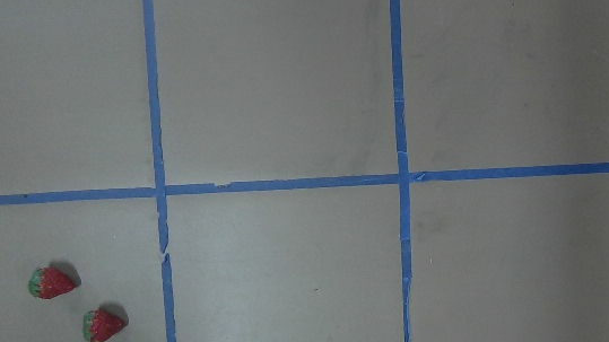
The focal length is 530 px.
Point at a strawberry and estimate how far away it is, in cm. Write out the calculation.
Position in the image: (49, 283)
Opposite edges: (52, 268), (52, 297)
Size in the image = 297 - 268 = 29 px
Physical size ≈ 2.9 cm
Distance from the camera = focal length * physical size / size in the image = 530 * 2.9 / 29 = 53.0 cm
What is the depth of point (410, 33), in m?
0.515
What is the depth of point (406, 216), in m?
0.529
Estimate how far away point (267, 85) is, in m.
0.520
